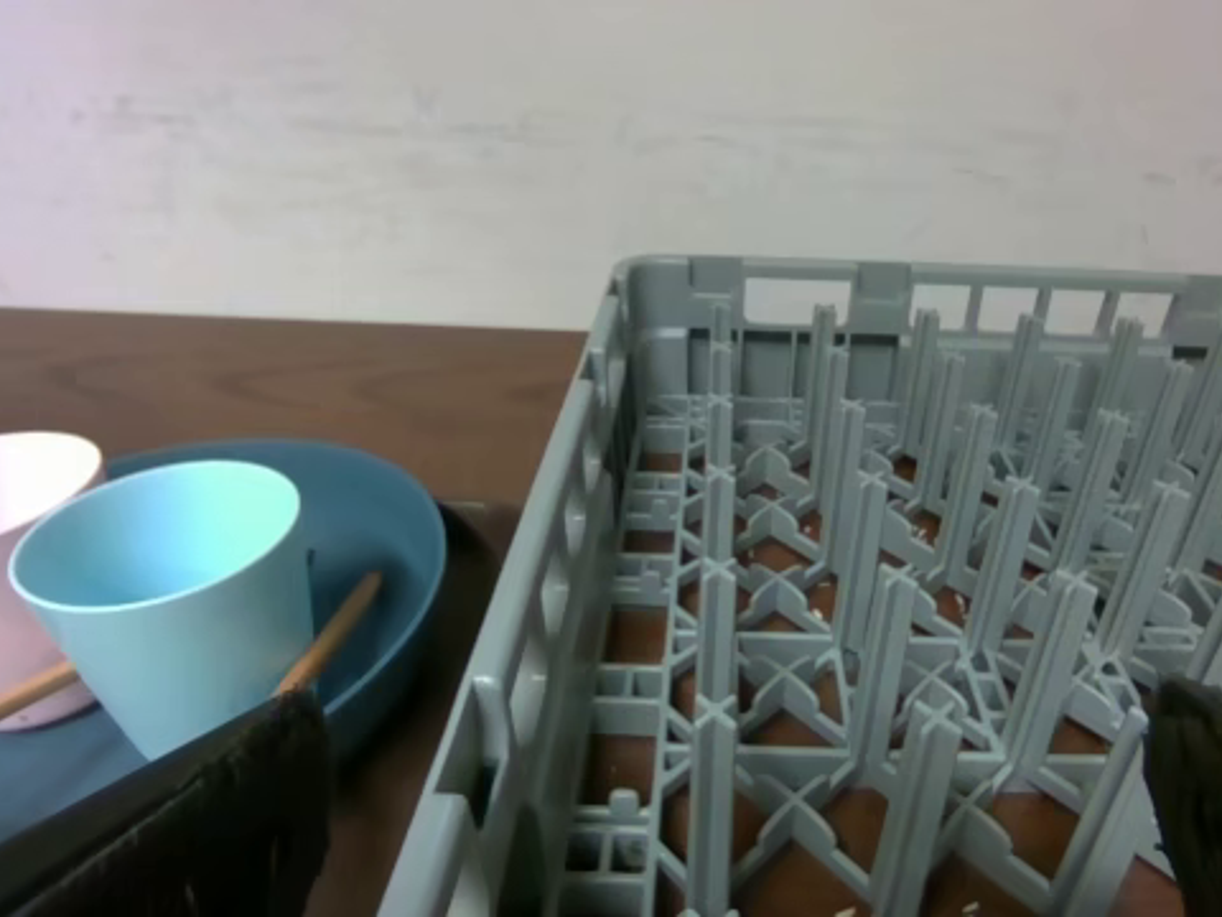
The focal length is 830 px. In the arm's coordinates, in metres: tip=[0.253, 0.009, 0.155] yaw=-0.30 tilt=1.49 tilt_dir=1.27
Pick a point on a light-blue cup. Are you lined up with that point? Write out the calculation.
Light-blue cup: pixel (159, 571)
Spot straight below the gripper: below the picture
Offset right in the picture ≈ -0.193 m
Offset up in the picture ≈ 0.159 m
Picture right, in the arm's axes = (cos(yaw), sin(yaw)) = (cos(-0.30), sin(-0.30)) = (0.955, -0.296)
Picture up, in the arm's axes = (-sin(yaw), cos(yaw)) = (0.296, 0.955)
Move = offset right · picture right + offset up · picture up = -0.193 · (0.955, -0.296) + 0.159 · (0.296, 0.955) = (-0.137, 0.209) m
Target = tip + move = (0.253, 0.009) + (-0.137, 0.209) = (0.116, 0.218) m
Distance to move = √((-0.137)² + 0.209²) = 0.250 m
Lined up (within 0.02 m)? 0.250 ≥ 0.02, so no
